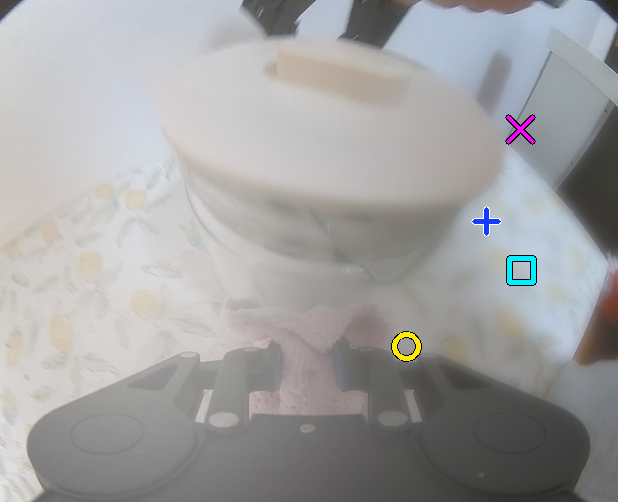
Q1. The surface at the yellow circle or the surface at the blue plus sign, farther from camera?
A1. The surface at the blue plus sign

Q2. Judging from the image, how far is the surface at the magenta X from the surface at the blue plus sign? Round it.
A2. Around 0.45 m

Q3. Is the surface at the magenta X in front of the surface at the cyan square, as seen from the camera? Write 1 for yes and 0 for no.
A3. 0

